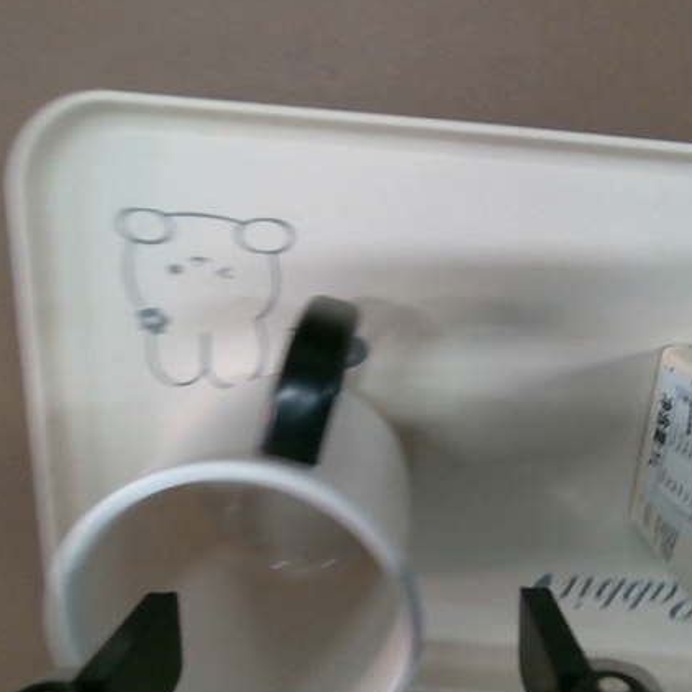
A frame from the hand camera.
To line the hand up with the tray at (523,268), how far left or right, and how far up or down? Tell me briefly.
Answer:
You'd go 6 cm to the right and 9 cm up.
How far ahead of your fingertips is the white cup, counting only the way the gripper faces? Tell me briefly.
Answer:
9 cm ahead.
16 cm forward along the gripper axis — would that still leave it short of the tray? Yes or no?
Answer:
no
Should you shift left or right to be lined up with the white cup? Tell me briefly.
Answer:
Going by the photo, left.
